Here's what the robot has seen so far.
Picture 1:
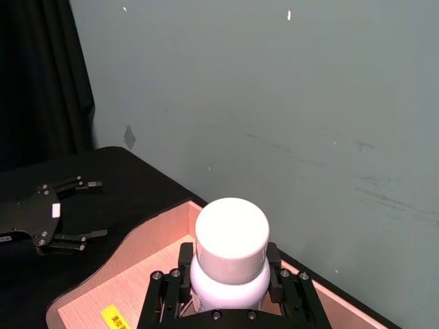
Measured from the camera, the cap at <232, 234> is 12 centimetres away.
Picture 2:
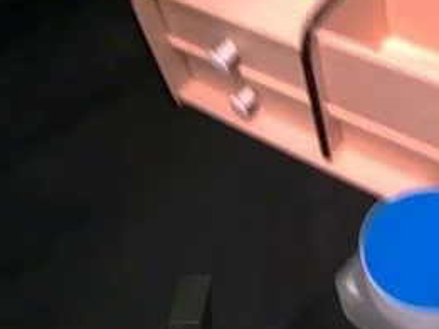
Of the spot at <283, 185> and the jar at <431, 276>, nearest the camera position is the jar at <431, 276>.
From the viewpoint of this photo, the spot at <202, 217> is 35 centimetres away.
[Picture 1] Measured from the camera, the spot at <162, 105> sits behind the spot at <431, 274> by 30 centimetres.
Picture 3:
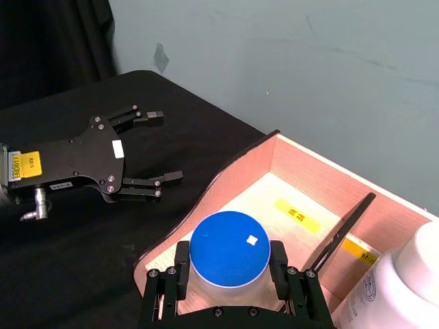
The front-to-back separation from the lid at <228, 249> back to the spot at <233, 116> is 42 centimetres.
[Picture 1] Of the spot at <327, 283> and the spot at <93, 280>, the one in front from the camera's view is the spot at <93, 280>.
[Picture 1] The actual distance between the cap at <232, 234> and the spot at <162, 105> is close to 55 centimetres.
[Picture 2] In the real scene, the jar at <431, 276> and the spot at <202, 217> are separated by 14 centimetres, point to point.
